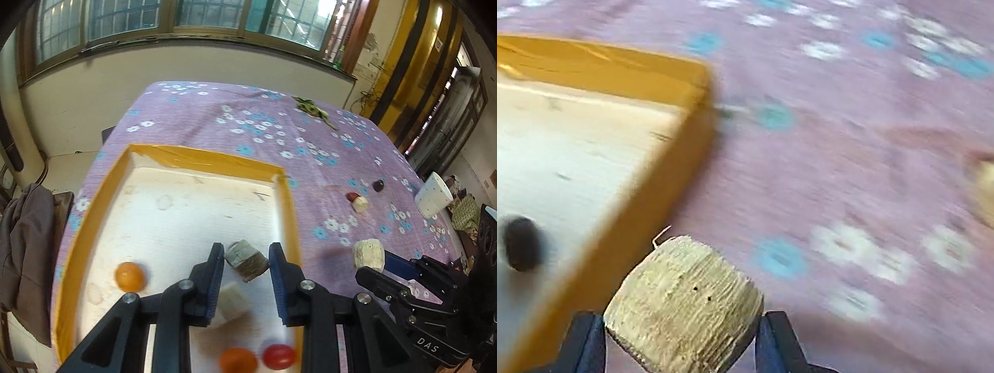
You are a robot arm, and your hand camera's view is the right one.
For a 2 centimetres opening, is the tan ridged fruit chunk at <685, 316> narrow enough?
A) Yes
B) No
B
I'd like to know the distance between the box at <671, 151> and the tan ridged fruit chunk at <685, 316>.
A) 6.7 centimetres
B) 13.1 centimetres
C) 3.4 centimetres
B
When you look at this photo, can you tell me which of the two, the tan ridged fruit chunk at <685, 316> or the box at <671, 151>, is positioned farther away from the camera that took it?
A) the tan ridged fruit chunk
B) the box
B
